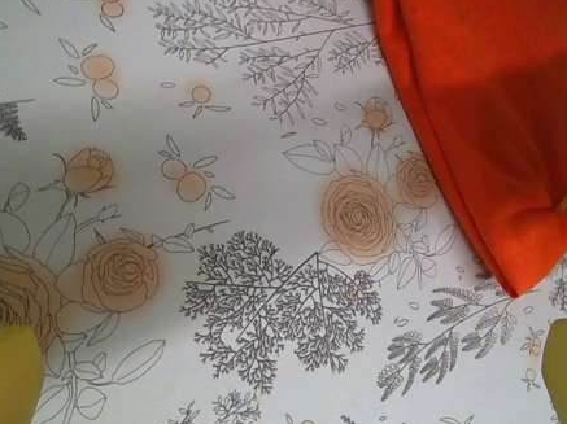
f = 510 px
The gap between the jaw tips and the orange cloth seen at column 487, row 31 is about 24.0 centimeters.
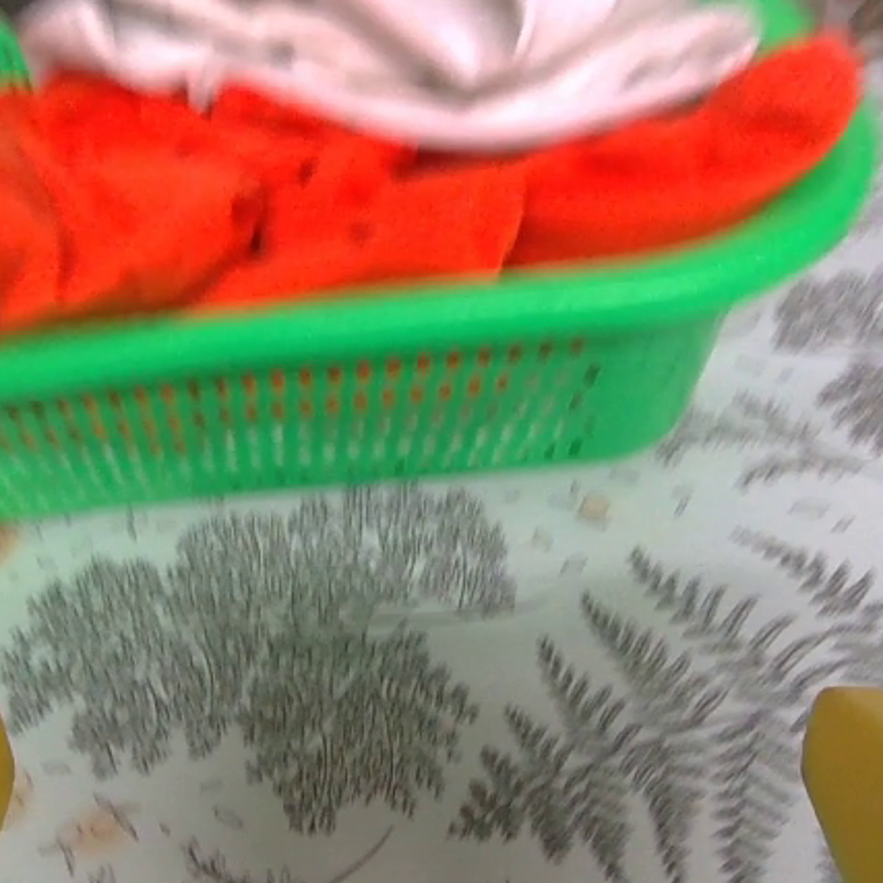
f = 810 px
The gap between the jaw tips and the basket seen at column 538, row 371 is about 11.8 centimeters.
